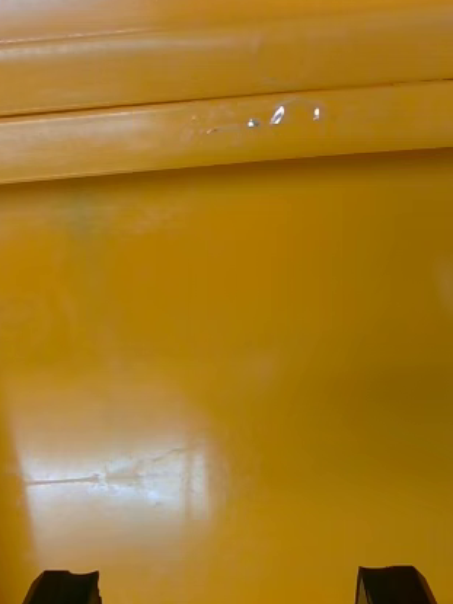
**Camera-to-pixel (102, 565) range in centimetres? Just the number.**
26.8

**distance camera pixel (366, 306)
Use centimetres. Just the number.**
22.0

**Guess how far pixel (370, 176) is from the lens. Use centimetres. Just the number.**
20.3

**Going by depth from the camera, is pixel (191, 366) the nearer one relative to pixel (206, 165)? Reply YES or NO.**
NO

